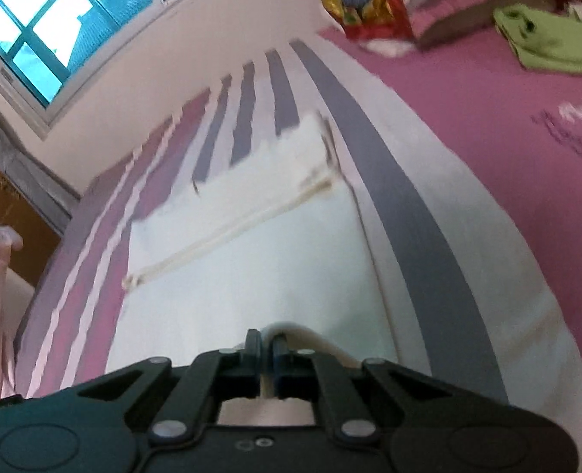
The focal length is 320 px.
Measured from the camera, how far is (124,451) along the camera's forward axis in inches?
1.62

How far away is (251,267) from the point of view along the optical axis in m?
0.350

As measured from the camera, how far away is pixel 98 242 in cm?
72.6

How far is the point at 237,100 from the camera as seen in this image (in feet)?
2.780

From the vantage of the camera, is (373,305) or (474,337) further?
(373,305)

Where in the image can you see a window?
(45, 29)

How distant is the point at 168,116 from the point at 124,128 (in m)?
0.223

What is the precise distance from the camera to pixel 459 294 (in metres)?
0.217

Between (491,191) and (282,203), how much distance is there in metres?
0.246

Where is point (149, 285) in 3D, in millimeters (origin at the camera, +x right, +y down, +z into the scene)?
(-208, 70, 432)

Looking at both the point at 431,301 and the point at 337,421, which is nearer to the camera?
the point at 337,421

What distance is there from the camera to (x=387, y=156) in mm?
364

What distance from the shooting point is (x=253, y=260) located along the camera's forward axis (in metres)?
0.357

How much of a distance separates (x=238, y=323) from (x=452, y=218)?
0.747ft

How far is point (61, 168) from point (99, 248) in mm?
1008

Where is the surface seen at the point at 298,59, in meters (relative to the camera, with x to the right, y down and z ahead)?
(0.030, -0.532, 0.852)

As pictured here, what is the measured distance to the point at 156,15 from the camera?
38.90 inches

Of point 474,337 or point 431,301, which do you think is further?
point 431,301
